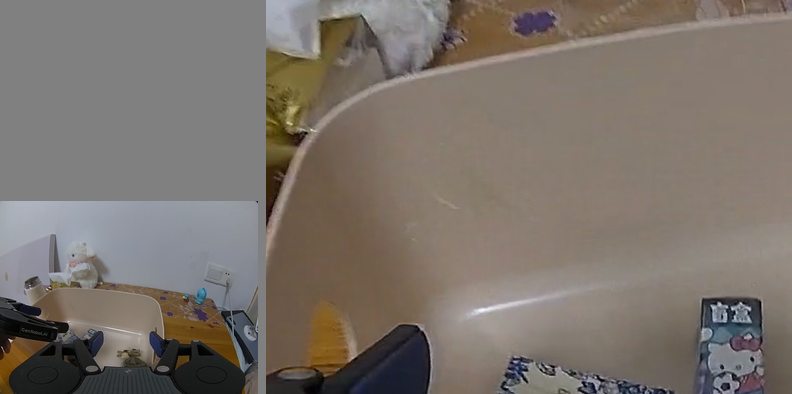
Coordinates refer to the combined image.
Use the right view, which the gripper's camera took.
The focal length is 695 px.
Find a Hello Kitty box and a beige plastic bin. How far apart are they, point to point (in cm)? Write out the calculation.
Hello Kitty box: pixel (731, 356), depth ≈ 24.5 cm
Beige plastic bin: pixel (711, 87), depth ≈ 24.8 cm
Gap in the image plane ≈ 9.8 cm
Depth gap = 24.8 - 24.5 = 0.3 cm
Straight-line distance = sqrt(gap in the image plane^2 + depth gap^2) = sqrt(9.8^2 + 0.3^2) = 9.8 cm
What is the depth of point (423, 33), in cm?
41.1
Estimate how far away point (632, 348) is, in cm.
27.5
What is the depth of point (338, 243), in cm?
21.1
